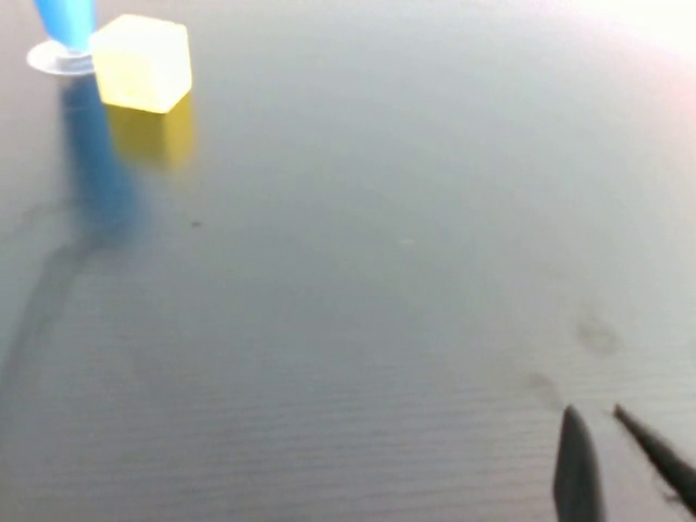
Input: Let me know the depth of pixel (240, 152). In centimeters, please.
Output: ~32.4 centimeters
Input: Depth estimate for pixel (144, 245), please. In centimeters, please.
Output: ~26.7 centimeters
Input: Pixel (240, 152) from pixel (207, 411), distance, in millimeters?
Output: ~155 millimeters
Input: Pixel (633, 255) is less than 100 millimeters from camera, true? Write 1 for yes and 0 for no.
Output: 0
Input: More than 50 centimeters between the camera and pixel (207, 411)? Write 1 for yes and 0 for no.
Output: 0
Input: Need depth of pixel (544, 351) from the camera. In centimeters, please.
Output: ~23.3 centimeters
